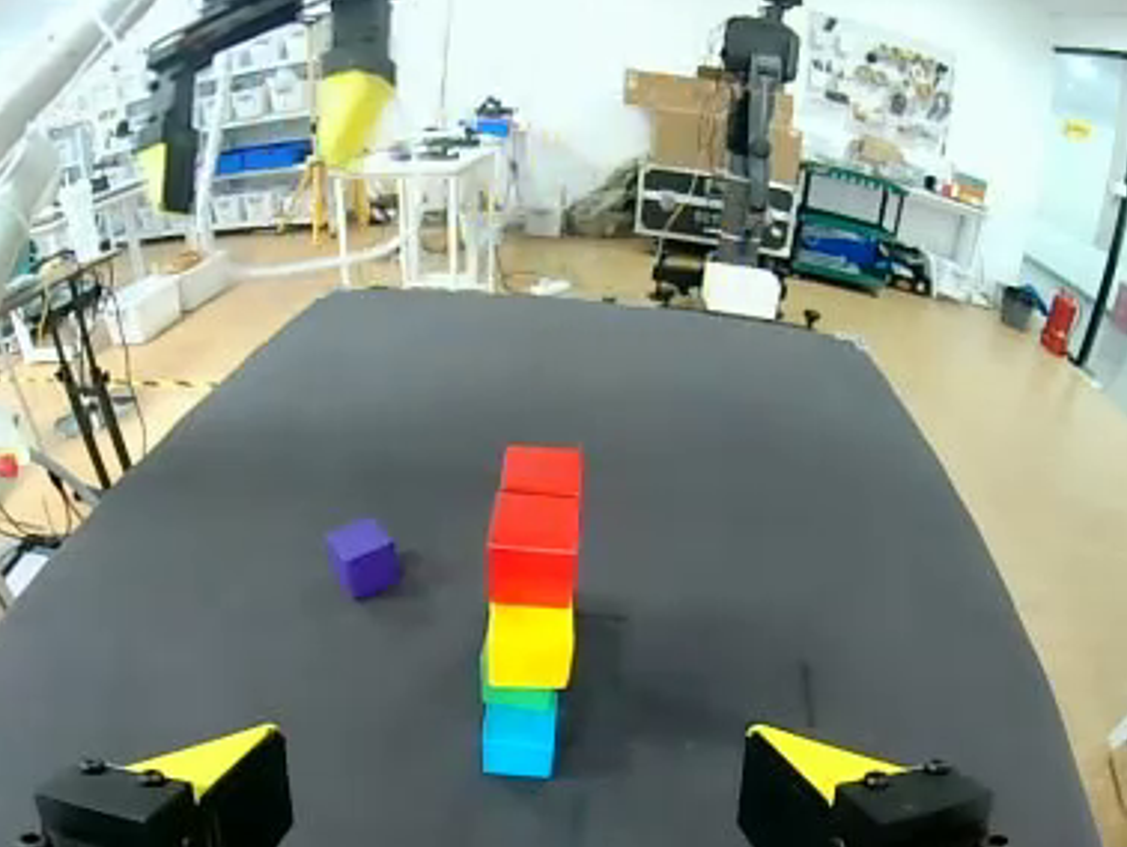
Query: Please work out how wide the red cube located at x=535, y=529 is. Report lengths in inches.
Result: My estimate is 1.2 in.
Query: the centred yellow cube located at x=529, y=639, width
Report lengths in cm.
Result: It's about 3.2 cm across.
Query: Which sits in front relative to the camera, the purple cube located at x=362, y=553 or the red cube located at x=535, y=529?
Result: Looks like the red cube.
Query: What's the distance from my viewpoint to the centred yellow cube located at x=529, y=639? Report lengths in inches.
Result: About 8.9 in from the camera.
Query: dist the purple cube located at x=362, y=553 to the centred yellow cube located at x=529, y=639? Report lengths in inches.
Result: I'd say 5.7 in.
